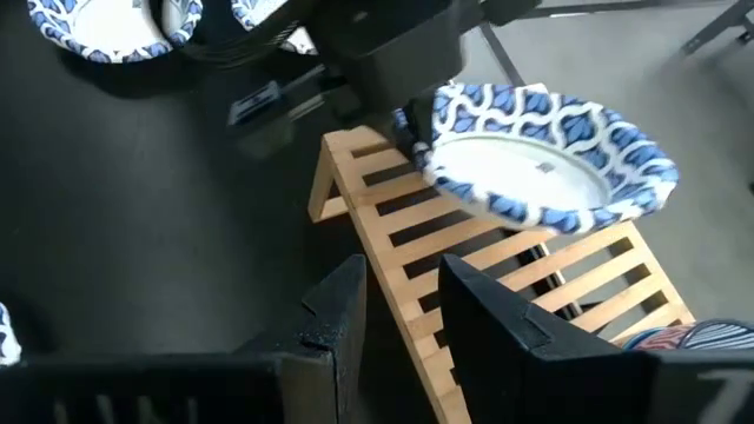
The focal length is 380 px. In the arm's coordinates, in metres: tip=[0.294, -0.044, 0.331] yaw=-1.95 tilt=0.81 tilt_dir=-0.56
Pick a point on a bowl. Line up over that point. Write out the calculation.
Bowl: pixel (542, 165)
Spot straight below the gripper: (326, 356)
Gap right in the picture ≈ 0.155 m
Gap up in the picture ≈ 0.137 m
Picture right, in the arm's axes = (cos(yaw), sin(yaw)) = (cos(-1.95), sin(-1.95)) = (-0.370, -0.929)
Picture up, in the arm's axes = (-sin(yaw), cos(yaw)) = (0.929, -0.370)
Move = gap right × picture right + gap up × picture up = 0.155 × (-0.370, -0.929) + 0.137 × (0.929, -0.370) = (0.070, -0.195) m
Goal = tip + move = (0.294, -0.044) + (0.070, -0.195) = (0.364, -0.239) m
Distance to move = √(0.070² + (-0.195)²) = 0.207 m
Already lined up (within 0.02 m)? 0.207 ≥ 0.02, so no
